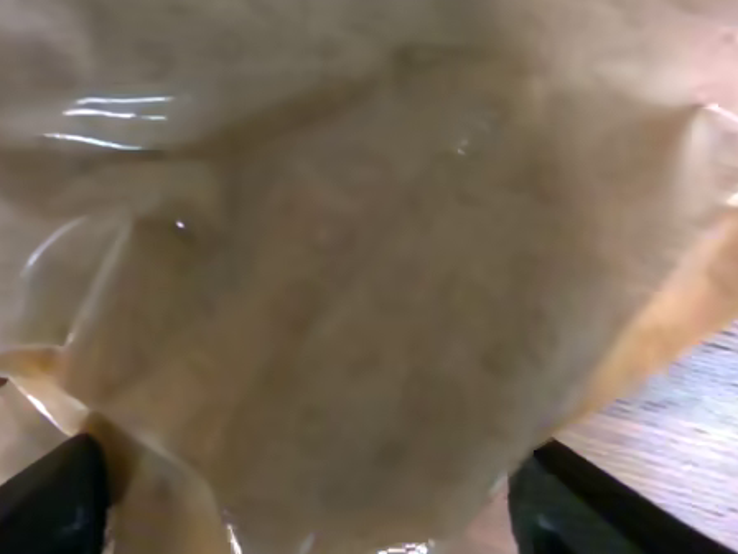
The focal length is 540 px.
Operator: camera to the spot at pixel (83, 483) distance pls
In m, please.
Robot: 0.079m
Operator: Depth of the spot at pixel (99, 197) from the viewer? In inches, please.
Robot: 3.7in
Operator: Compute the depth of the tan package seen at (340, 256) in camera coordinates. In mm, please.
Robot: 88mm
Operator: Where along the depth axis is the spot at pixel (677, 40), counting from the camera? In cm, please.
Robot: 7.3cm
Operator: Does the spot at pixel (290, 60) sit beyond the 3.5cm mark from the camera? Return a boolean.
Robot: true
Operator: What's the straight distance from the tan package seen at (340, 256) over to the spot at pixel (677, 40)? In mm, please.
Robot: 55mm
